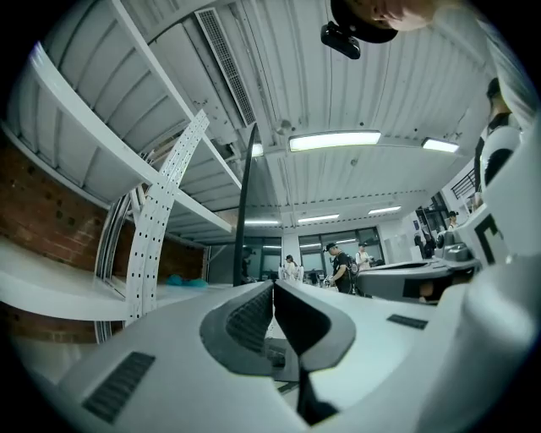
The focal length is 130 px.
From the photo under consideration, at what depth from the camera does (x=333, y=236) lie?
4585 millimetres

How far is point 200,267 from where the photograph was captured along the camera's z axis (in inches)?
51.47

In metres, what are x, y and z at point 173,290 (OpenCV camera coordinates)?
(-0.514, 0.394, 0.520)

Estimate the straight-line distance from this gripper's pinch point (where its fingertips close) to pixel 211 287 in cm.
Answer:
103.5

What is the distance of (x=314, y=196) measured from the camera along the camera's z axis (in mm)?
3232

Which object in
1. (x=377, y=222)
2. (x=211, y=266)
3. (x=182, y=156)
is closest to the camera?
(x=182, y=156)

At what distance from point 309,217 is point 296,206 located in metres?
0.671

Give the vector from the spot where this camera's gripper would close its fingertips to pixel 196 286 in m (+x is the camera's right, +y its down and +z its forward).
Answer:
(-0.528, 0.437, 0.641)

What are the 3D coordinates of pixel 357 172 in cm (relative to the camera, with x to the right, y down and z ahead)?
(188.0, -93.7, 236.1)

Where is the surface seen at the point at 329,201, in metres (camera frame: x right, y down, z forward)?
(1.662, -0.415, 3.426)

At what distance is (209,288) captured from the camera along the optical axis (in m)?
0.759

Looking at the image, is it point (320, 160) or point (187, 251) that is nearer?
point (187, 251)

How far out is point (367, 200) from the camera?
3.179 metres

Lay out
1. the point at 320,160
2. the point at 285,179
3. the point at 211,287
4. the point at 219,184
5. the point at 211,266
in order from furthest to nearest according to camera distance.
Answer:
the point at 285,179, the point at 320,160, the point at 211,266, the point at 219,184, the point at 211,287

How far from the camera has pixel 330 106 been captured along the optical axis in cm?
124.6

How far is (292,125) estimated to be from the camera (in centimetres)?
153.6

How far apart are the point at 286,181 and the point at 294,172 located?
290 millimetres

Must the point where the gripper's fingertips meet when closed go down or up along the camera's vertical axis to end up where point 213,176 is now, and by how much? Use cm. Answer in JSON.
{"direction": "up", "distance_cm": 38.2}

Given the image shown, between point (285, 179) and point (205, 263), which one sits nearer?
point (205, 263)

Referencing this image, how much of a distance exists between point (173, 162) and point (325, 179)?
9.094 ft

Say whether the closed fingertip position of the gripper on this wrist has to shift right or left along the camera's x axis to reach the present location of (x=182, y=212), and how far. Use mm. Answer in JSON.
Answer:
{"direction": "left", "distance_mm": 445}

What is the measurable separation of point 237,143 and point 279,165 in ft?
2.785

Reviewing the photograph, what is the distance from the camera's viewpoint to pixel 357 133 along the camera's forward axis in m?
1.196

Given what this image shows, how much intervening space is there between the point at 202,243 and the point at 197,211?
34.03 inches

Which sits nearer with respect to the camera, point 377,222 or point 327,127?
point 327,127

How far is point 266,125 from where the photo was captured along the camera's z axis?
60.45 inches

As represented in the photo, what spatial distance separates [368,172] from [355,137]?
5.117 ft
